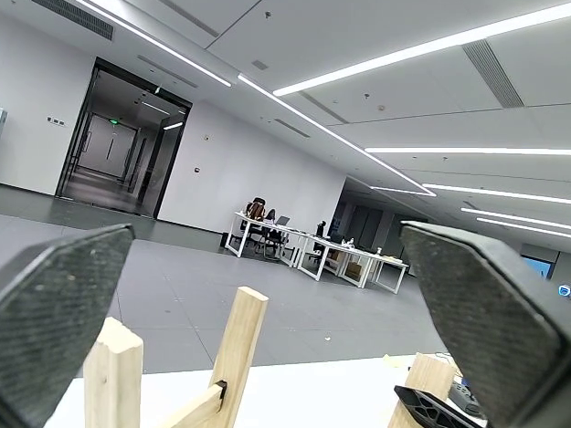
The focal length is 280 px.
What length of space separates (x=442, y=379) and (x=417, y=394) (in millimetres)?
29

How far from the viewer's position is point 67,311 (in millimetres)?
64

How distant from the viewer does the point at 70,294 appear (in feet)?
0.212

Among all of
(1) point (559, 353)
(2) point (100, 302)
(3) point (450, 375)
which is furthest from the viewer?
(3) point (450, 375)

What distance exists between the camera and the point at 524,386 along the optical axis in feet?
0.169

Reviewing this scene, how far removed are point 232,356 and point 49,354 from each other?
8.72 inches

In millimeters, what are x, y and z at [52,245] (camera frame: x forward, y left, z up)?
(62, 52, -7)

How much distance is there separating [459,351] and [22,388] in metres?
0.097

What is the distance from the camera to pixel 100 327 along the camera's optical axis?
0.253ft

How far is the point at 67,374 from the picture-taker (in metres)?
0.064

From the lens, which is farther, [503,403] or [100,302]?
[100,302]

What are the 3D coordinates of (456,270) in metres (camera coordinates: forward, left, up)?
(0.068, -0.042, -0.014)

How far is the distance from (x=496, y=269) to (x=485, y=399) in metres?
0.030

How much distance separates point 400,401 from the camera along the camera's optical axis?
0.276 m

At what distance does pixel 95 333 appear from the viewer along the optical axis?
0.075 meters

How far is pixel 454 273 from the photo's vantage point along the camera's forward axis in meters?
0.068

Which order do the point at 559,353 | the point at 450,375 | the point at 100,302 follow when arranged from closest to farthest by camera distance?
the point at 559,353 < the point at 100,302 < the point at 450,375

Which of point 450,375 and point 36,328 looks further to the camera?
point 450,375

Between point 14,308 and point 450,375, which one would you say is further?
point 450,375

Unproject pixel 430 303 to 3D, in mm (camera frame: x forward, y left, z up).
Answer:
(78, -41, -25)

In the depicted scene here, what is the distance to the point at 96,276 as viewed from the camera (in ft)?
0.242
